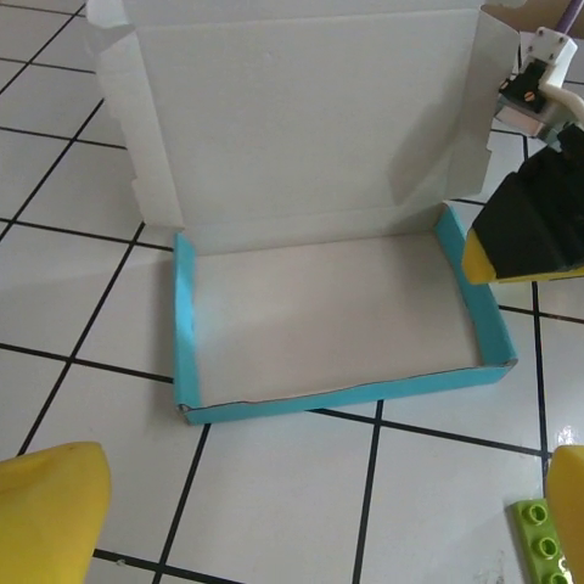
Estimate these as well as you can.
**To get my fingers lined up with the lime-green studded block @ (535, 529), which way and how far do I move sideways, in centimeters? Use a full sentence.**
Relative to the jaws, the side-to-side position of the lime-green studded block @ (535, 529) is 11.2 centimeters to the right.

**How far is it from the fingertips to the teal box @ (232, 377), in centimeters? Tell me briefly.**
The teal box @ (232, 377) lies roughly 22.1 centimeters from the fingertips.

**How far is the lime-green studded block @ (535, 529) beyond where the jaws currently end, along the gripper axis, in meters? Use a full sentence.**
Counting only the direction the gripper points, the lime-green studded block @ (535, 529) is ahead of the jaw tips by 0.104 meters.

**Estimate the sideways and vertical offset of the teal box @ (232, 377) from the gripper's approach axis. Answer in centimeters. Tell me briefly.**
It's 5.9 centimeters to the left and 11.1 centimeters down.

